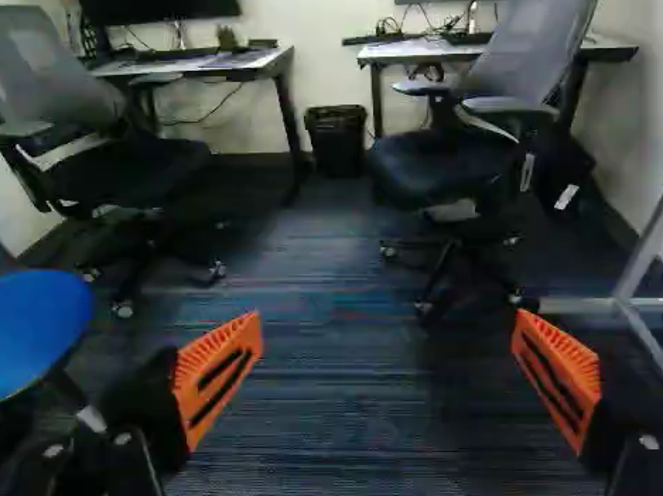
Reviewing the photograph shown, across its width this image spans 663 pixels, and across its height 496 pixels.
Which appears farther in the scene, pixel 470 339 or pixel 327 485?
pixel 470 339

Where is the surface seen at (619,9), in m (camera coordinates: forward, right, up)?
(1.351, 1.342, 1.123)

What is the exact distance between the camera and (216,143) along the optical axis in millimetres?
2506

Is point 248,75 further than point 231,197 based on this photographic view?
No

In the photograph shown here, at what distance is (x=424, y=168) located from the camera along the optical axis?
103.8 cm

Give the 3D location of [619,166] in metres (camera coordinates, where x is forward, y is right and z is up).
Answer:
(1.391, 1.355, 0.388)

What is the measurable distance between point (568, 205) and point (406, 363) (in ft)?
4.15

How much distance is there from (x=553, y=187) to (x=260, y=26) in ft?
6.07

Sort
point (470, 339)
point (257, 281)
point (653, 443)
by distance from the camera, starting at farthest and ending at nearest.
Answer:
1. point (257, 281)
2. point (470, 339)
3. point (653, 443)

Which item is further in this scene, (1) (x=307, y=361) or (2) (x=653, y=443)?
(1) (x=307, y=361)

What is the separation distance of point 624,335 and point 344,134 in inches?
66.88

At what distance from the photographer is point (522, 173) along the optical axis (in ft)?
2.91

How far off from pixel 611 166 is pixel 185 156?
192.1cm

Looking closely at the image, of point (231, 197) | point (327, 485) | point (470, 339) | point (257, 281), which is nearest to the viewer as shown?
point (327, 485)

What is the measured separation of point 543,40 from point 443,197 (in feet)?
1.68

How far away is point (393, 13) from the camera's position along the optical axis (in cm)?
176.8

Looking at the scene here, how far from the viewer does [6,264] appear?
1.67m

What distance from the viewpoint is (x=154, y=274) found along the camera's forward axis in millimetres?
1647

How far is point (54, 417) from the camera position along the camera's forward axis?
3.772ft

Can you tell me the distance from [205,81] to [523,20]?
192.3 centimetres

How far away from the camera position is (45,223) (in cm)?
194.3

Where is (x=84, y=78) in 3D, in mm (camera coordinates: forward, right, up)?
(1382, -919, 639)

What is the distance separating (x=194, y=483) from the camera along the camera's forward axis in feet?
3.06
